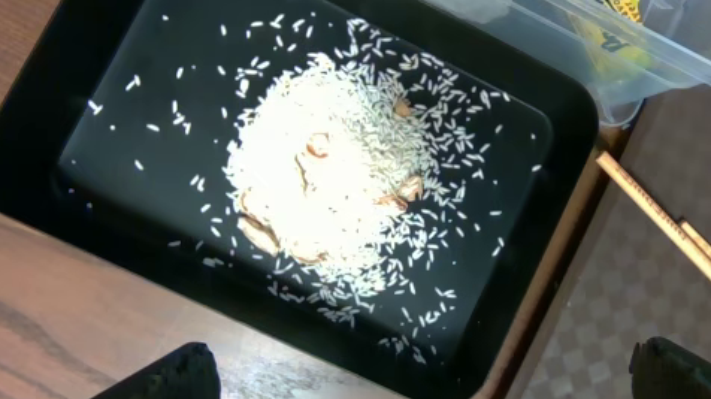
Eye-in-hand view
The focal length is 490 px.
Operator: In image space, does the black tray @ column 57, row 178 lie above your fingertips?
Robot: Yes.
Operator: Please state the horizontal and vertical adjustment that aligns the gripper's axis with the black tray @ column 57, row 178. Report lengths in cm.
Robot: Left by 20.1 centimetres, then down by 3.6 centimetres.
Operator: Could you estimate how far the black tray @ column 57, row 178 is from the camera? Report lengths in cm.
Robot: 26.6 centimetres.
